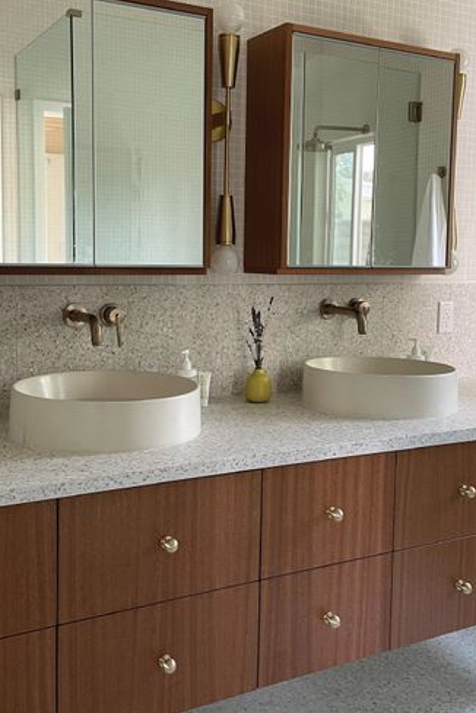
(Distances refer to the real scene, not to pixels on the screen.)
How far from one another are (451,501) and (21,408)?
3.59ft

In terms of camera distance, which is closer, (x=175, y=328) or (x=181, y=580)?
(x=181, y=580)

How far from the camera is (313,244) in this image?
2287mm

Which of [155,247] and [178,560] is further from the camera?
[155,247]

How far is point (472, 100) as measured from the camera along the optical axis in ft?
8.91

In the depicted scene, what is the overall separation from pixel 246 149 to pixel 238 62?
0.81 ft

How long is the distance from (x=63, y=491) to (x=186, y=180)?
0.97 metres

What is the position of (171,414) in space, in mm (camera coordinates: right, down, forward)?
(-145, 125, 1710)

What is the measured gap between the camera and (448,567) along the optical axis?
2.06m

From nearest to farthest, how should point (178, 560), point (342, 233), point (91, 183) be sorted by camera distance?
point (178, 560) → point (91, 183) → point (342, 233)

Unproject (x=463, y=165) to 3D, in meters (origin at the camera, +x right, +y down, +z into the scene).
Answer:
(0.78, -0.66, 2.73)

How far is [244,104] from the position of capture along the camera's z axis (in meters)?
2.28

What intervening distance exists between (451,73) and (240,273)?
0.93 metres

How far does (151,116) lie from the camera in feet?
6.64

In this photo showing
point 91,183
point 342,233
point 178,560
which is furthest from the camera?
point 342,233

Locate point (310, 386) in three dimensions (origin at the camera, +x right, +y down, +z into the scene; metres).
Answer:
(0.20, 0.08, 2.18)

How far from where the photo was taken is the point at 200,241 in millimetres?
2132

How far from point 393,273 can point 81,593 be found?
1.41 meters

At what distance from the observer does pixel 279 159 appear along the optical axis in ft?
7.17

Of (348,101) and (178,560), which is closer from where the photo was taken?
(178,560)

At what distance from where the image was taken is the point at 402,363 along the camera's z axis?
7.87 feet

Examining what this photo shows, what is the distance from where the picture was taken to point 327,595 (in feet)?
6.12

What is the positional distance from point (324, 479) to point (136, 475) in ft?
1.58
